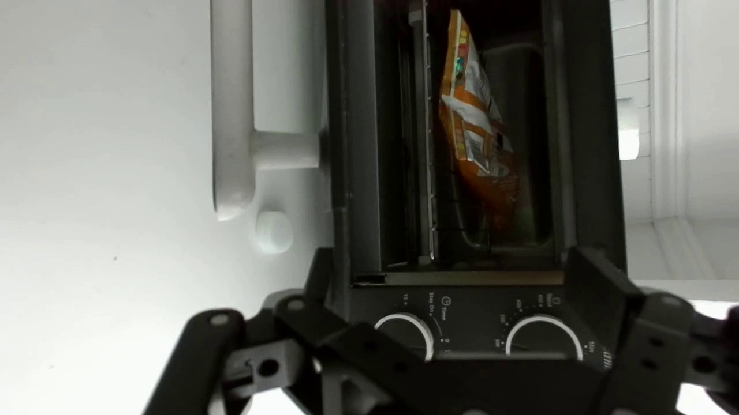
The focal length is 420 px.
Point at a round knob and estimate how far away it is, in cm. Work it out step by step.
Position in the image: (406, 329)
Edges: (386, 316), (432, 346)
Span in pixels = √((432 - 386)² + (346 - 316)²) = 55 px
True span ≈ 3.5 cm
Depth = focal length · true span / span in pixels = 420 · 3.5 / 55 = 26.7 cm
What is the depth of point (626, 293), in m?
0.125
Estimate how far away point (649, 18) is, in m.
1.241
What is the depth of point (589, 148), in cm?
26.6
